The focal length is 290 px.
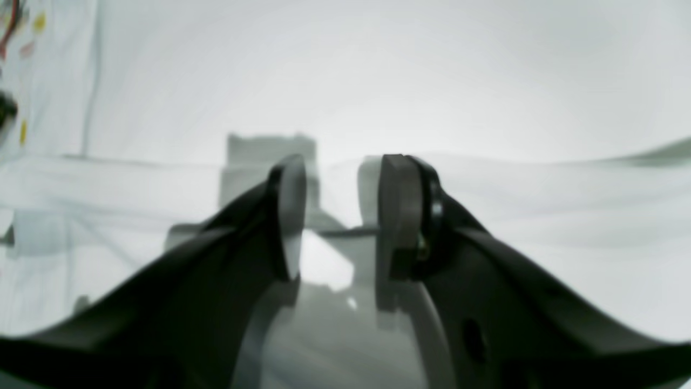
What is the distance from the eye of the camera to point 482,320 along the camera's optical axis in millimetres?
68

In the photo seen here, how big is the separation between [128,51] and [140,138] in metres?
0.05

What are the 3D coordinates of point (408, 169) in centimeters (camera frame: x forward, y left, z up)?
(8.9, -1.7, 0.9)

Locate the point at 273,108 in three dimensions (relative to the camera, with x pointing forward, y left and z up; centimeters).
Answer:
(13.6, 3.6, 4.1)

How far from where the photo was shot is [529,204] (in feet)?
0.38

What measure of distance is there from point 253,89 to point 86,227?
0.325 ft

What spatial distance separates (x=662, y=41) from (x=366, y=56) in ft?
0.42

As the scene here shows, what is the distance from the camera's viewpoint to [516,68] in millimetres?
128

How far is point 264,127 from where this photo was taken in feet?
0.44

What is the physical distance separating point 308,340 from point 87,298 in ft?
0.33

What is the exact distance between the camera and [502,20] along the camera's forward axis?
0.438 feet

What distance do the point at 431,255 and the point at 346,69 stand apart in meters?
0.10

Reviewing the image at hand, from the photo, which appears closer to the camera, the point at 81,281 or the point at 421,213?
the point at 421,213

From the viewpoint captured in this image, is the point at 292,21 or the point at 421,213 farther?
the point at 292,21

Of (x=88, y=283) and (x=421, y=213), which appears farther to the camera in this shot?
(x=88, y=283)

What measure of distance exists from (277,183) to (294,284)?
0.165 ft

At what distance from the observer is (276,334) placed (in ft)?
0.39

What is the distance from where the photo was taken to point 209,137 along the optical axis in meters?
0.14

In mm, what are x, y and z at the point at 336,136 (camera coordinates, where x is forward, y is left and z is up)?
(130, 6, 27)

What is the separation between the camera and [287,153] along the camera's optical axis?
0.429 feet

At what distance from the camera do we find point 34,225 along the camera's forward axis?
0.14 metres
